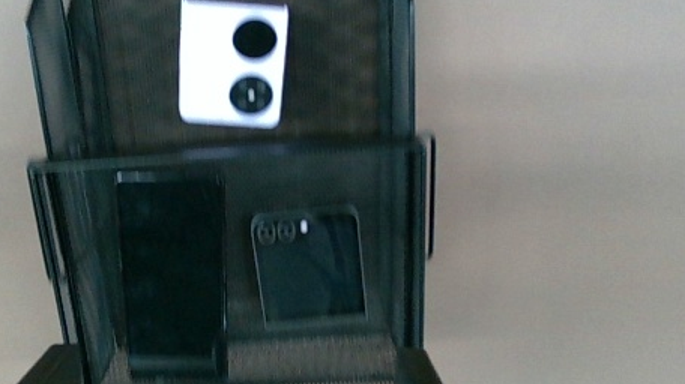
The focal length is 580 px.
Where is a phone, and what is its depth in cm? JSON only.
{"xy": [168, 212], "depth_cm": 38.7}
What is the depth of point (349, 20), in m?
0.487
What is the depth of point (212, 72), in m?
0.414
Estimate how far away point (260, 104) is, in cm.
42.1
